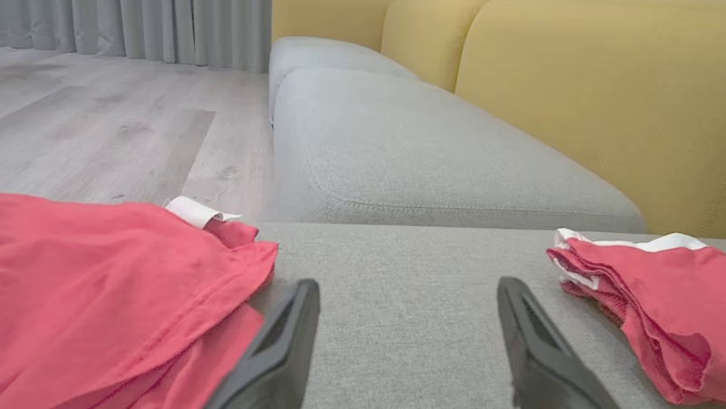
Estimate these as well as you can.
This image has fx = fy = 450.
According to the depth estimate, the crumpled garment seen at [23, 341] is 0.185 meters from the camera.
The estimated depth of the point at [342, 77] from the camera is 1.291 meters.
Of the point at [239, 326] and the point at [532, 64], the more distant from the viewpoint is the point at [532, 64].
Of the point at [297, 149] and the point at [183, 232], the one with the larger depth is the point at [297, 149].
